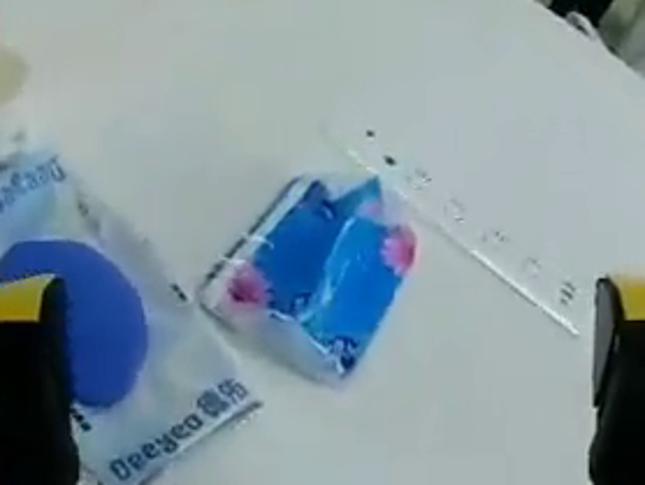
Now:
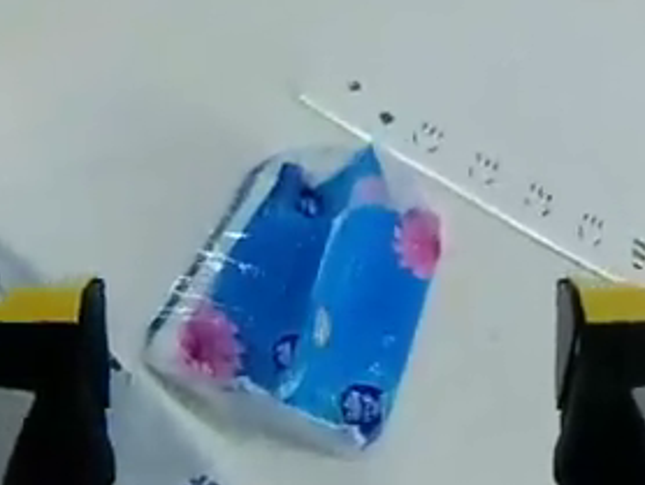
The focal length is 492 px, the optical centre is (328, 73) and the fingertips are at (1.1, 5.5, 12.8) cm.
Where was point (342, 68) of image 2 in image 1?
[364, 117]
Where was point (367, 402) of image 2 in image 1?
[347, 348]
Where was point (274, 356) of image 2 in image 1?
[292, 304]
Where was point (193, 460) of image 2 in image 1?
[226, 367]
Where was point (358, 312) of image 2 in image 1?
[351, 289]
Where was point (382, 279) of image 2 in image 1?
[370, 271]
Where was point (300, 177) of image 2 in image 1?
[322, 192]
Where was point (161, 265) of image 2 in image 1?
[215, 238]
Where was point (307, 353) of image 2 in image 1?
[315, 305]
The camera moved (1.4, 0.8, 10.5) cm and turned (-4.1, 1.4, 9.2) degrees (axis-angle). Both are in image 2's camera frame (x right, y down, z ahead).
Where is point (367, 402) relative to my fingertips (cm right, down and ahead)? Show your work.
Same point in image 1: (347, 348)
Lens distortion: too large to triangulate
Estimated depth ≈ 16.4 cm
Right of the camera ≈ 1.6 cm
Down from the camera ≈ 13.2 cm
Offset = (right, down, depth) - fingertips = (1.6, 13.2, 16.4) - (1.1, 5.5, 12.8) = (0.5, 7.7, 3.6) cm
Between the fingers? no
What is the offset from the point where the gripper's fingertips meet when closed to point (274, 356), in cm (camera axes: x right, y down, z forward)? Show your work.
Same point in image 1: (292, 304)
Lens distortion: too large to triangulate
Estimated depth ≈ 15.8 cm
Right of the camera ≈ -2.0 cm
Down from the camera ≈ 10.4 cm
Offset = (right, down, depth) - fingertips = (-2.0, 10.4, 15.8) - (1.1, 5.5, 12.8) = (-3.1, 4.9, 3.0) cm
Between the fingers? no
